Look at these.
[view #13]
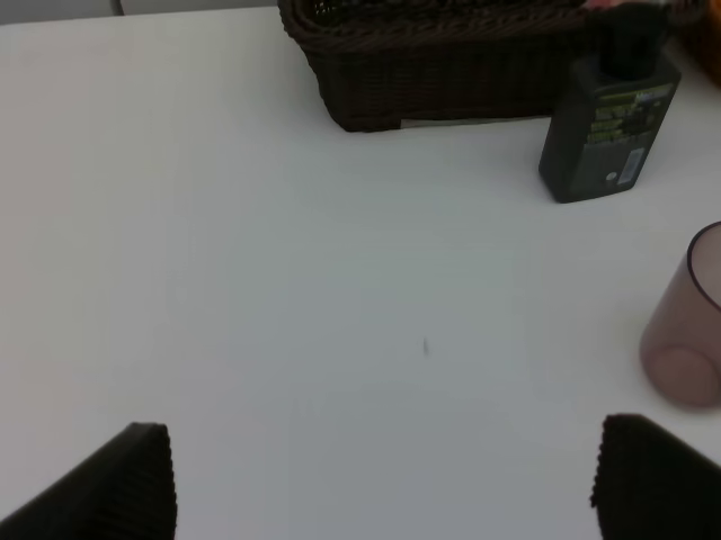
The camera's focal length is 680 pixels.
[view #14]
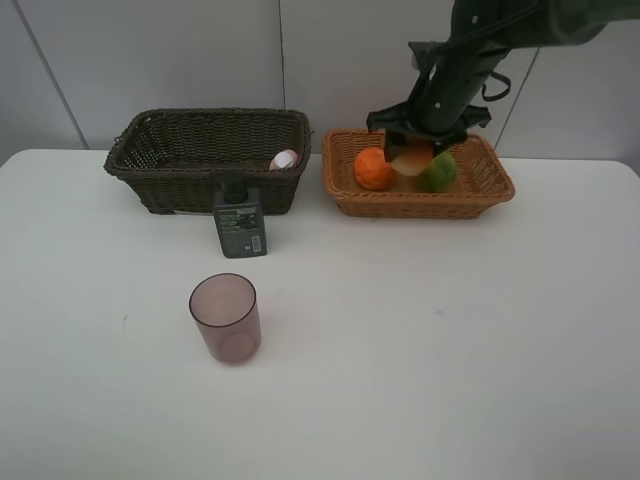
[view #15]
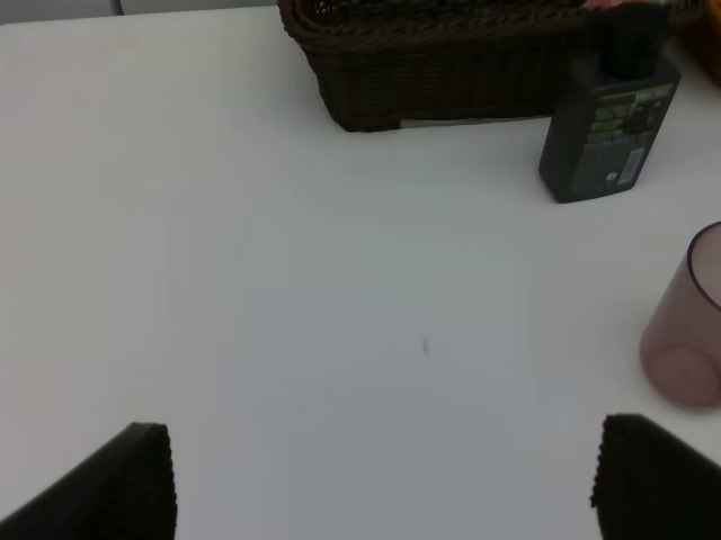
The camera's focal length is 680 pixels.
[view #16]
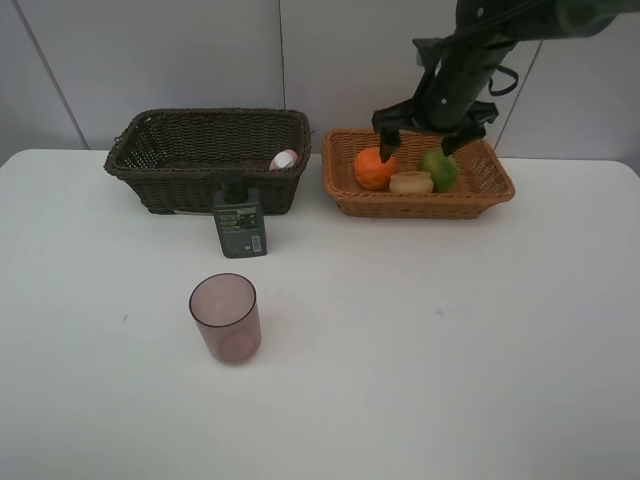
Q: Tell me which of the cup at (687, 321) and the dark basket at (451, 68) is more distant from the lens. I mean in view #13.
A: the dark basket
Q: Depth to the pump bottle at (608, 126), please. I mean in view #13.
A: 45.4 centimeters
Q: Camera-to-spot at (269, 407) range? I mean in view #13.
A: 40.9 centimeters
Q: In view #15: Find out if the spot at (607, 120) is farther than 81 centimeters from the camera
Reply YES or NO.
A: NO
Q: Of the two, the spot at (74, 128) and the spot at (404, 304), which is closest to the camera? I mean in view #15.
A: the spot at (404, 304)
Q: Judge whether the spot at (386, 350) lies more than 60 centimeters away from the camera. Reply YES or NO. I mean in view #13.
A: NO
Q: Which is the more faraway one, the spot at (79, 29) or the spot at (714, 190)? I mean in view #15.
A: the spot at (79, 29)
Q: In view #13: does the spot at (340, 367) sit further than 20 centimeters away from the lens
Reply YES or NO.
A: YES
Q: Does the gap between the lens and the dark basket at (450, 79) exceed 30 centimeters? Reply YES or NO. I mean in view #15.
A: YES
